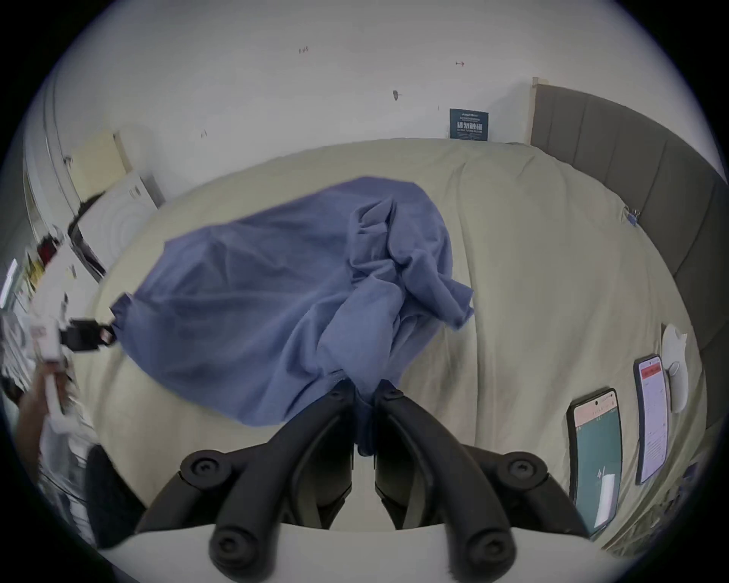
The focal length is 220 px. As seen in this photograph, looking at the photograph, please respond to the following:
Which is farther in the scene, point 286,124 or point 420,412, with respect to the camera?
point 286,124

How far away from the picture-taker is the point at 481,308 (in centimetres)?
19.6

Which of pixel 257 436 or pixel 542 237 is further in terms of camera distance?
pixel 542 237

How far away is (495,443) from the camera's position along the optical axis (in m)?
0.123

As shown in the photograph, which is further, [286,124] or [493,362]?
[286,124]

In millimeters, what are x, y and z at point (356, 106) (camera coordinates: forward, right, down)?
(675, -33, -763)

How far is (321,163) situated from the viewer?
0.564 metres

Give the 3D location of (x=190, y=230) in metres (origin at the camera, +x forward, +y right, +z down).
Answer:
(0.450, -0.480, -0.168)

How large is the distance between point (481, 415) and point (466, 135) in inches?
40.33

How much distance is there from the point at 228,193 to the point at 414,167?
580mm

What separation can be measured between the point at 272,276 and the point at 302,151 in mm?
783

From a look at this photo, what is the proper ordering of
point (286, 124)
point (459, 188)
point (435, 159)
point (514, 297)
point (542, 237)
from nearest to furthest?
point (514, 297), point (542, 237), point (459, 188), point (435, 159), point (286, 124)

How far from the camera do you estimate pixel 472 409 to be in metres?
0.144

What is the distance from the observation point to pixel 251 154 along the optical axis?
2.758 ft

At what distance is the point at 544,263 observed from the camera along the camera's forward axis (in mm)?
211

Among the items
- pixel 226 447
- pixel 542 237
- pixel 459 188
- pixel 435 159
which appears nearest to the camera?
pixel 226 447

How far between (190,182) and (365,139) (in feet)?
3.612

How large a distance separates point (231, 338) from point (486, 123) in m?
1.110

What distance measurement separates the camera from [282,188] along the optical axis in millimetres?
470

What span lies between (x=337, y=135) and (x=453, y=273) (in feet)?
2.916

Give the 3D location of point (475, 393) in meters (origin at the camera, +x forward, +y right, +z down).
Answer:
(0.152, 0.092, 0.084)

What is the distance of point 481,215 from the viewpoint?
281 mm

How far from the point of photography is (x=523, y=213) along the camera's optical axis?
0.272 m
